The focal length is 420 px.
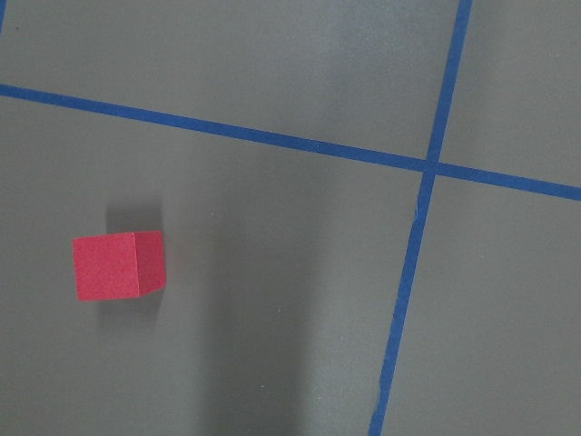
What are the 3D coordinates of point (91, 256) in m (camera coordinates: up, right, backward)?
(-0.031, -0.153, -0.320)

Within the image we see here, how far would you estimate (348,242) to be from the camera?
34.9 cm

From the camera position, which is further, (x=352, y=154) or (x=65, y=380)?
(x=65, y=380)

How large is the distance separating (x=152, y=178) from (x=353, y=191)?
0.175m

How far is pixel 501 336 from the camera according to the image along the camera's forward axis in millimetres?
337

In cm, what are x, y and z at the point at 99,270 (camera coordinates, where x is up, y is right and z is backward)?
(-4.1, -14.6, -31.9)

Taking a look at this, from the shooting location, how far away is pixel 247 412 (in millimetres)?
359

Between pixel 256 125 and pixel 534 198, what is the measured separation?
23.2cm

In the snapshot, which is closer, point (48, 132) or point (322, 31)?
point (322, 31)

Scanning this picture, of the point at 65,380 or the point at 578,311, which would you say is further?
the point at 65,380

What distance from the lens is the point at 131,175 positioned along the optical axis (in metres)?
0.368

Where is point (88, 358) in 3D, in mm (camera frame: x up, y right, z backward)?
(-127, -181, -374)

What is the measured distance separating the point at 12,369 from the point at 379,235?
35.3 centimetres

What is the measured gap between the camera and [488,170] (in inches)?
13.23

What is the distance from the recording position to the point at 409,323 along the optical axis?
0.344 m

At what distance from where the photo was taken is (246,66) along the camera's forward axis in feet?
1.167

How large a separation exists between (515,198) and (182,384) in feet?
1.048

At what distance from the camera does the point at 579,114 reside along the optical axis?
1.075 ft

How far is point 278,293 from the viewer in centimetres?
35.5

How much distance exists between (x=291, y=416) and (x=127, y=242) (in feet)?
0.653

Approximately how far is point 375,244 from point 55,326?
29.3cm
